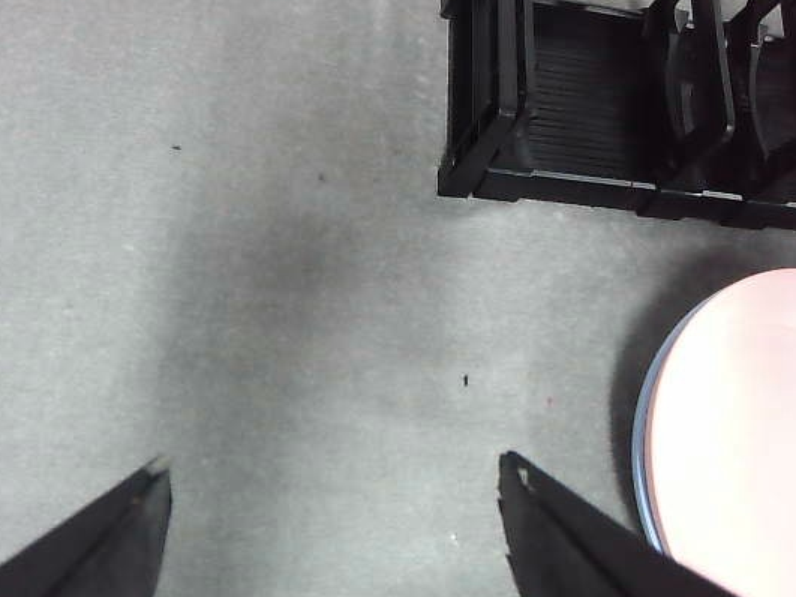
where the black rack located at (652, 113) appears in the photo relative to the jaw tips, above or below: above
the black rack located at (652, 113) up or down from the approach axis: up
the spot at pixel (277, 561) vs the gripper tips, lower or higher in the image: lower
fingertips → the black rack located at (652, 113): 33.1 cm
